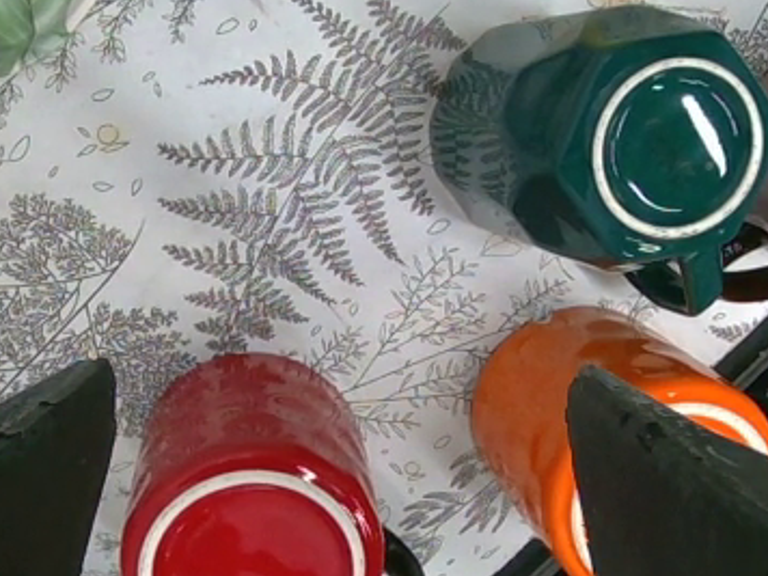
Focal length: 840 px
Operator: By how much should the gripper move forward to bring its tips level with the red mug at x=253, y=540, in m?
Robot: 0.021 meters.
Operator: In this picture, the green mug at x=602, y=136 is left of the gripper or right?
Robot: Right.
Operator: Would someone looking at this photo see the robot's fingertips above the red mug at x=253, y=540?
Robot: Yes.
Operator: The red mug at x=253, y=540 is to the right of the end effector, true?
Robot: No.
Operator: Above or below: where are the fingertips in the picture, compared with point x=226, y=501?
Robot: Above.
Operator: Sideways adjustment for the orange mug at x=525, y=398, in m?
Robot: 0.065 meters to the right.
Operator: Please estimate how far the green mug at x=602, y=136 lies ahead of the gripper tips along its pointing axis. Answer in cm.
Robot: 8.2 centimeters.
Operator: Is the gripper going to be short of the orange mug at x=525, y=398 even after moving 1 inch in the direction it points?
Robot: Yes.
